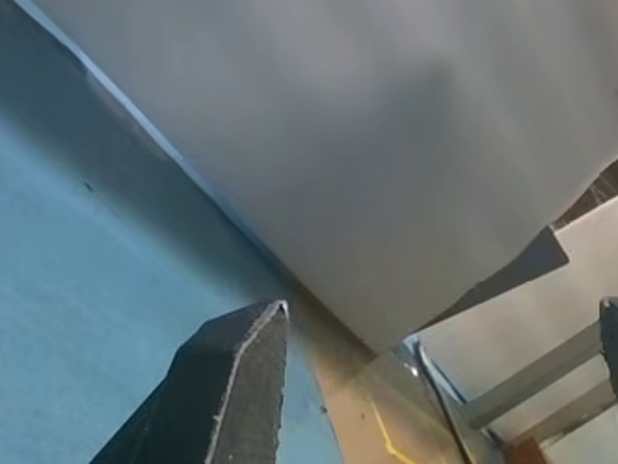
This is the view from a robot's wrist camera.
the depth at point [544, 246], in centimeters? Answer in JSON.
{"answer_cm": 88.0}
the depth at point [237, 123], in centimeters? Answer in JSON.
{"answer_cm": 66.0}
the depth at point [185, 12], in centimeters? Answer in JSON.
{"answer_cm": 60.0}
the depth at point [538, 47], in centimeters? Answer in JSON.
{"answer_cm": 68.7}
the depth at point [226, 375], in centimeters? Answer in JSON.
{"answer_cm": 7.8}
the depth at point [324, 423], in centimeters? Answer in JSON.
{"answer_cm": 57.4}
